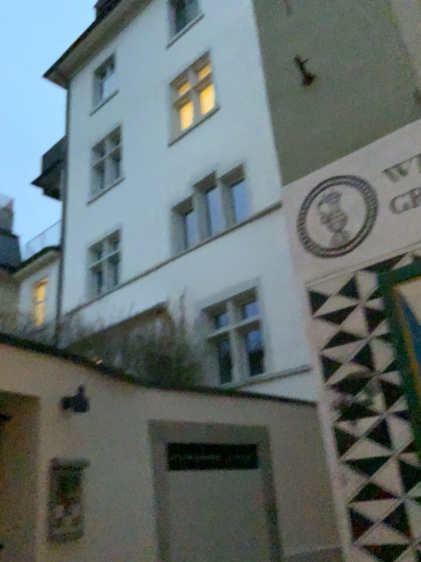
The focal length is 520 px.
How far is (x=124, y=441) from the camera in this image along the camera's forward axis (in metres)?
4.99

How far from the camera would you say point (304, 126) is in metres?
4.71

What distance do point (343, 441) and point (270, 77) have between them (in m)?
3.28

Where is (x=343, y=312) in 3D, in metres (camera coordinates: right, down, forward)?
(1.02, 0.24, 4.03)

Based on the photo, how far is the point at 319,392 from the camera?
3983 mm

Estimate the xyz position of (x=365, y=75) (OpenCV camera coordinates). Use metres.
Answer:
(1.30, -1.73, 4.39)

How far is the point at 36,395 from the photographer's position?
4.12 metres

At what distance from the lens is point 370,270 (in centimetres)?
395

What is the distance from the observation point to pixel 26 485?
13.3 feet

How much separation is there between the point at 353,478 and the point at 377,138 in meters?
2.57

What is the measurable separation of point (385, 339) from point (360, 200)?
1.13 metres

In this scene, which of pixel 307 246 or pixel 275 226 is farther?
pixel 275 226

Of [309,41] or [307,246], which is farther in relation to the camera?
[309,41]

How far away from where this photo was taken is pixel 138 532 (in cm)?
488

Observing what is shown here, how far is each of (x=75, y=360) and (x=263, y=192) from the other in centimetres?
230

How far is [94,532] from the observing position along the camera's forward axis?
14.1ft

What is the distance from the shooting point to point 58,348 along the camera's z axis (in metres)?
4.52

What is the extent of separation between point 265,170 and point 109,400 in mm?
2603

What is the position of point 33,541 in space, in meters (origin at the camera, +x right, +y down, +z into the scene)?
(-1.31, 1.93, 3.91)

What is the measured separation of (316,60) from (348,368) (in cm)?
276
